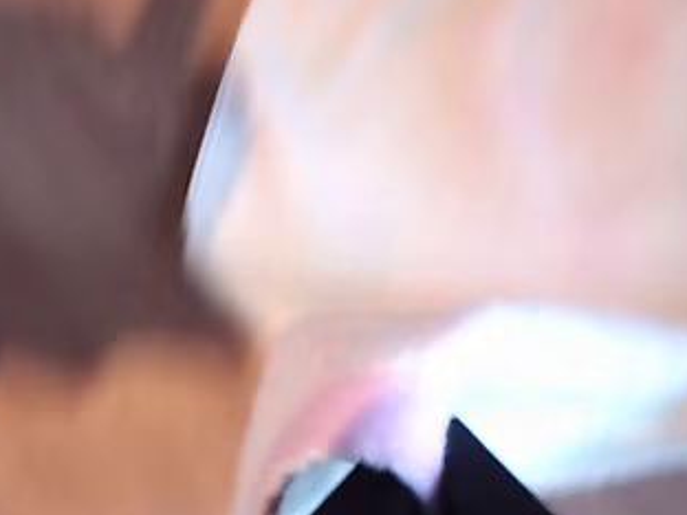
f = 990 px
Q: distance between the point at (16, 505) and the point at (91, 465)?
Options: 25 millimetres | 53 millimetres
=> 25 millimetres
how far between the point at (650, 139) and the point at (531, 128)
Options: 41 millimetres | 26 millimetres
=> 41 millimetres
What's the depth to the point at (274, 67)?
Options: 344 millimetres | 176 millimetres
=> 344 millimetres
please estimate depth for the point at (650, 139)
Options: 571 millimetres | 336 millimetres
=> 336 millimetres
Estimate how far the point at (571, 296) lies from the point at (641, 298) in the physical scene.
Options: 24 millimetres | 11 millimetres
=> 24 millimetres
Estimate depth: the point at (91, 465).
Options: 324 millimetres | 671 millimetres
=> 324 millimetres
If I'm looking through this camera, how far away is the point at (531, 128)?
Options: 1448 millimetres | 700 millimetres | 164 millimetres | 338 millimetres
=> 338 millimetres
